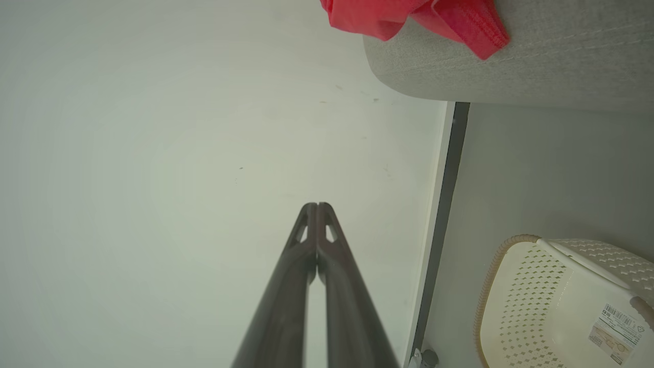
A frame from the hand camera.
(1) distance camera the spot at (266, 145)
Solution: 60.1 cm from the camera.
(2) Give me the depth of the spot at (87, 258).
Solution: Looks like 65.7 cm.
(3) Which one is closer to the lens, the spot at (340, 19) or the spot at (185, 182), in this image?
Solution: The spot at (340, 19) is the nearer one.
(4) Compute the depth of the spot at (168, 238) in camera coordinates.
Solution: I'd say 67.2 cm.
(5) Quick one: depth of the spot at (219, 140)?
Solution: It's about 58.5 cm away.
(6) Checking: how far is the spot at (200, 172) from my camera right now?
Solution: I'd say 61.2 cm.
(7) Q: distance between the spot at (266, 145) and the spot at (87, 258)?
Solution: ~59.9 cm
